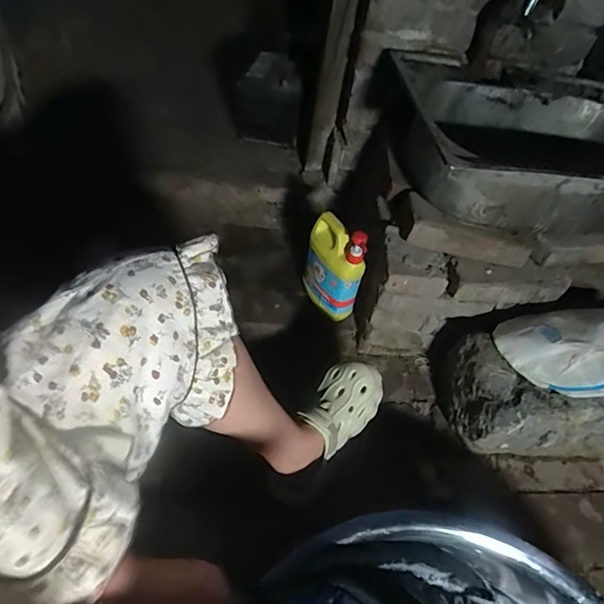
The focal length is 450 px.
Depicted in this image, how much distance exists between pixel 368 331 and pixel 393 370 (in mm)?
101

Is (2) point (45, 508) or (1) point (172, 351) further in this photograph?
(1) point (172, 351)

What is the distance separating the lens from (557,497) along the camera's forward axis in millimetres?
808

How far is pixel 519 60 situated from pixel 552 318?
50.8cm

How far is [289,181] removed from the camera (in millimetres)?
1236

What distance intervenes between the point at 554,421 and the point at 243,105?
41.78 inches

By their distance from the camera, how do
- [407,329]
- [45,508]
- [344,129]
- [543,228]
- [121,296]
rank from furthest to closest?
[344,129] > [407,329] > [543,228] > [121,296] > [45,508]

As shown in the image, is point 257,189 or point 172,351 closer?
point 172,351

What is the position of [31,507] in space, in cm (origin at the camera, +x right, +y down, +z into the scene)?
(-19.7, 14.9, 32.8)

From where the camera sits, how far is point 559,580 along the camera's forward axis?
0.573 m

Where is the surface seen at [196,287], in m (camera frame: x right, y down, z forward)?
(-0.103, -0.014, 0.440)

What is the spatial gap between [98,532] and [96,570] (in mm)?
26

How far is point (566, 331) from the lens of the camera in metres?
0.753

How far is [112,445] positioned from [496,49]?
0.957 m

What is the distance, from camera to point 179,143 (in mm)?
1263

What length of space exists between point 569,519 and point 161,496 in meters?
0.708

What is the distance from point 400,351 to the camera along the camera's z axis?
0.988 metres

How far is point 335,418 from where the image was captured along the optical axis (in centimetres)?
72.1

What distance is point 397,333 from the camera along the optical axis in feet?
3.119

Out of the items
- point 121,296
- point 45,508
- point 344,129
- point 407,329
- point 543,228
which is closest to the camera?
point 45,508

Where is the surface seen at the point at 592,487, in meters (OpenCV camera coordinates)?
(0.536, 0.344, 0.833)

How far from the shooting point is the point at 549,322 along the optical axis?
2.546ft

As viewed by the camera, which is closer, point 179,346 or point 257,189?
point 179,346
